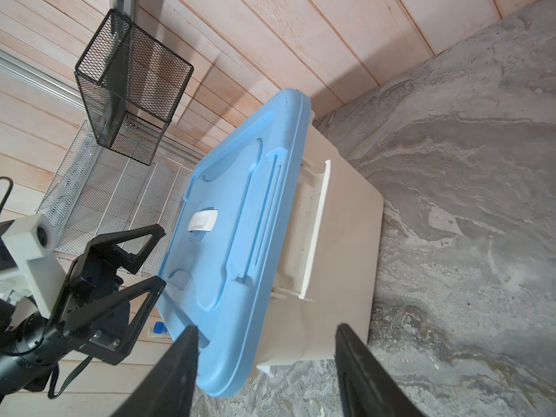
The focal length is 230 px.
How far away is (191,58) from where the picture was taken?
1.455 ft

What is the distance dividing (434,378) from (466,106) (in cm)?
25.1

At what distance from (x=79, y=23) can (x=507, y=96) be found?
68.4 centimetres

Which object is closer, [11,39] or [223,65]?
[223,65]

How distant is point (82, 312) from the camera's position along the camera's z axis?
195mm

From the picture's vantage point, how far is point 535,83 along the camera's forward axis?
217 millimetres

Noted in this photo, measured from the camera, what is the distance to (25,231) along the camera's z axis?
18.5cm

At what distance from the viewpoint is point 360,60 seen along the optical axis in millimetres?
355

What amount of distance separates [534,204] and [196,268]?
300 mm

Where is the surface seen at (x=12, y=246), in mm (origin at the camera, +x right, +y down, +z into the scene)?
(-220, 30, 180)

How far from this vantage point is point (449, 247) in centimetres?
22.6

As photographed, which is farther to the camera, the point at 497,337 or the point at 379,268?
the point at 379,268

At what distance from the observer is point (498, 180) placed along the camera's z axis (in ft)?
0.702

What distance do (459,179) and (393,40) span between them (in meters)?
0.201

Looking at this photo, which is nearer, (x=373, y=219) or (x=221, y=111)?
(x=373, y=219)

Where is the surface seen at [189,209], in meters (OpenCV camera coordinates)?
(-0.147, 0.001, 0.378)

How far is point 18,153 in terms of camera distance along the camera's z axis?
58.1 cm

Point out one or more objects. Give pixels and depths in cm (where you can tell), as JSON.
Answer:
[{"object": "blue cap", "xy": [159, 327]}, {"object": "side latch", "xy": [315, 231], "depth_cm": 16.5}]
